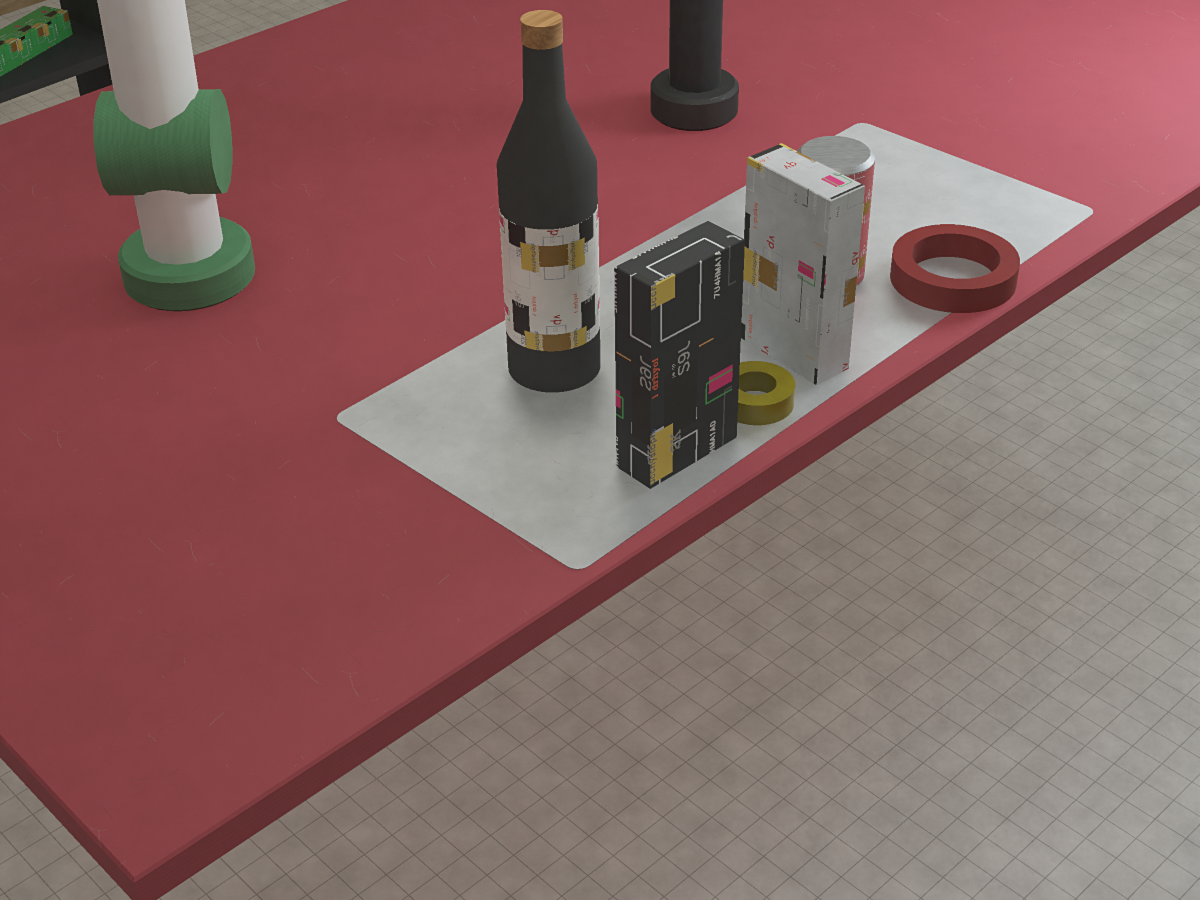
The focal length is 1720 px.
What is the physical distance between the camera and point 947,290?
4.766 feet

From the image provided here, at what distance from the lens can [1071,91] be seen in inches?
70.88

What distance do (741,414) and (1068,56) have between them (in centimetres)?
77.5

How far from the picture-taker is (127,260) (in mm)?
1487

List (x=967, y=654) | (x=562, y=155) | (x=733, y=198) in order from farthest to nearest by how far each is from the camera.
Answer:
(x=967, y=654) → (x=733, y=198) → (x=562, y=155)

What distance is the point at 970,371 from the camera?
2.965 meters

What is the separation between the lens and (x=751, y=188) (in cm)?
134.7

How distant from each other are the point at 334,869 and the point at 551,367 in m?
1.007

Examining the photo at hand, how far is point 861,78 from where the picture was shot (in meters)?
1.832

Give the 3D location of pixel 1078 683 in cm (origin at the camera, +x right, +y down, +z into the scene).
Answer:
(65.9, 32.2, 236.7)

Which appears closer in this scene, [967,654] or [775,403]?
[775,403]

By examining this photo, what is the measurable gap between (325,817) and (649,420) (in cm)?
114.2

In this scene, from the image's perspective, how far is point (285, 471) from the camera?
4.281 feet

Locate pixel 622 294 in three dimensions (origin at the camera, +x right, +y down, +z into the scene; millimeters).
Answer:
(16, -109, 1200)

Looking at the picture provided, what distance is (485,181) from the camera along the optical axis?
5.457 ft

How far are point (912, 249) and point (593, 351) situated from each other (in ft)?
1.050
